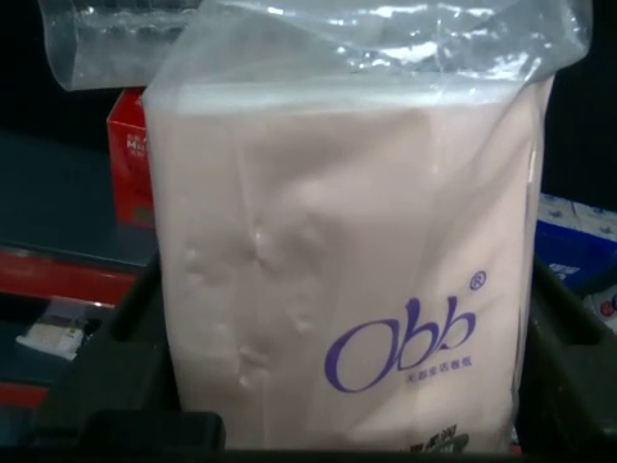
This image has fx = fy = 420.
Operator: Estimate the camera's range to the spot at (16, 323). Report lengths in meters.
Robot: 0.720 meters.
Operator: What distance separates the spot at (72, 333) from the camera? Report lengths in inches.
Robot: 27.6 inches.
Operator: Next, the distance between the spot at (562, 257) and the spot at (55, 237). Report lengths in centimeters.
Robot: 47.2 centimeters.
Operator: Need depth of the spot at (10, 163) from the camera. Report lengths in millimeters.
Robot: 421 millimeters.
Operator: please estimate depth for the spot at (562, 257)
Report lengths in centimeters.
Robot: 40.0 centimeters.
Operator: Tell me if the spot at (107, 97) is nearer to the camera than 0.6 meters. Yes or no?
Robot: Yes.
